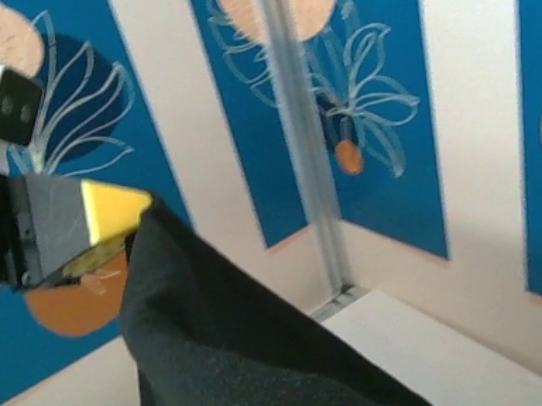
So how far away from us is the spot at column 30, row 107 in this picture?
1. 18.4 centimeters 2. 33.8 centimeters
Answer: 2
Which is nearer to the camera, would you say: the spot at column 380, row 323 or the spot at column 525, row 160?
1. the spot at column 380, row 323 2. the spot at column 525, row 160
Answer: 2
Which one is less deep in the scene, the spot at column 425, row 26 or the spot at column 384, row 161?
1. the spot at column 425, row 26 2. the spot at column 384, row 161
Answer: 1
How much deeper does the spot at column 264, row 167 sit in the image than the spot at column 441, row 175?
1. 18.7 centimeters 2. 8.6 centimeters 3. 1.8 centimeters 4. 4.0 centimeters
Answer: 1
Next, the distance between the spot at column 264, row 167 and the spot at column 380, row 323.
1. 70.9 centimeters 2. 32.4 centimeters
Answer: 2
